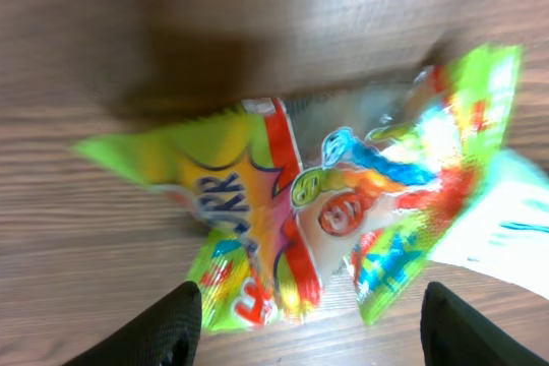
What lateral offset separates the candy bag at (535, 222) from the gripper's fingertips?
right: 10.8 cm
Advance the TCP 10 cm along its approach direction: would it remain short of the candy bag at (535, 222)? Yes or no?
no
